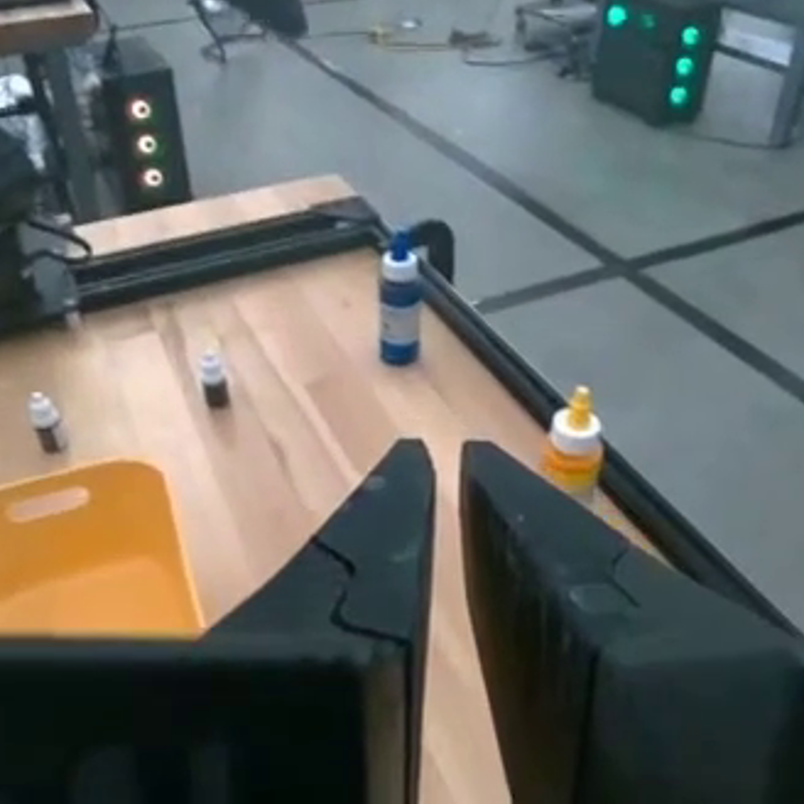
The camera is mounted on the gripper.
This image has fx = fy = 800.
How big is the sideways gap from the hand to the yellow tray near (50,557), and which way (cm)?
Answer: It's 20.3 cm left.
How far forward of the tool tip is the yellow tray near (50,557), along the tool axis (cm)?
Answer: About 31.8 cm along the axis.
